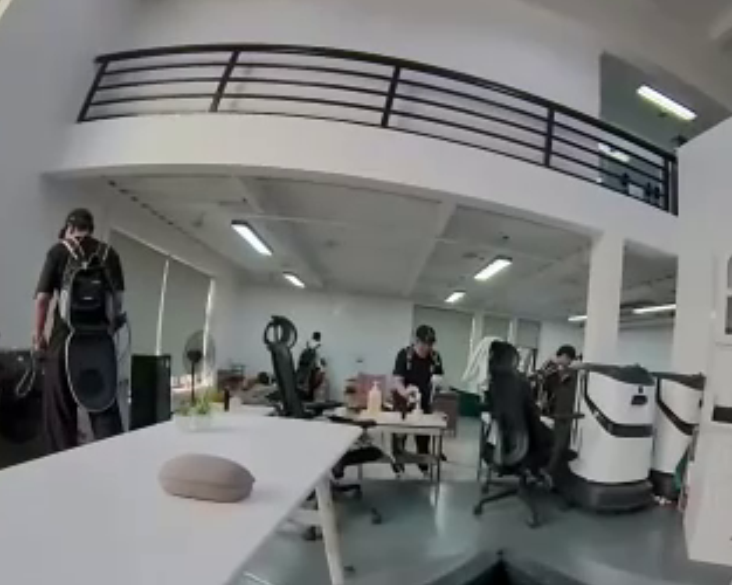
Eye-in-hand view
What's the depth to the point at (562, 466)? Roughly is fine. 2.2 m
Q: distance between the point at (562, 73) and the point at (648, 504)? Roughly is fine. 4.7 m
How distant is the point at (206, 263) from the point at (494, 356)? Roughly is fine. 6.0 m
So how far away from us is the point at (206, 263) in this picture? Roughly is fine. 6.8 m
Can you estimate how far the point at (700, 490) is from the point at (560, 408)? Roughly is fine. 1.3 m
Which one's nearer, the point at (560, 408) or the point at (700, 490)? the point at (700, 490)
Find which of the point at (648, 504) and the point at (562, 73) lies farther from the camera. the point at (562, 73)
